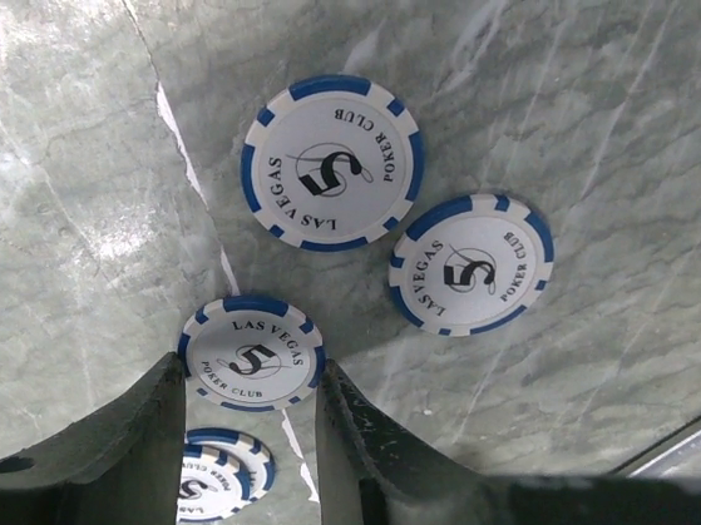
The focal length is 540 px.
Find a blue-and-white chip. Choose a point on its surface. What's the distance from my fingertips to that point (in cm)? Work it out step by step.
Where the fingertips would meet: pixel (256, 367), depth ≈ 14.9 cm
Blue-and-white chip: pixel (332, 149), depth ≈ 11.6 cm
Ahead = object depth - fingertip depth = 11.6 - 14.9 = -3.3 cm
Right of the fingertips ≈ 1.8 cm
Down from the fingertips ≈ -5.0 cm
Straight-line distance = √(ahead² + right² + down²) = √((-3.3)² + 1.8² + (-5.0)²) = 6.3 cm
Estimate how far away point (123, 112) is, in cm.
11.3
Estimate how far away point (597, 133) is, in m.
0.116
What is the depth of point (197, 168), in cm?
12.1
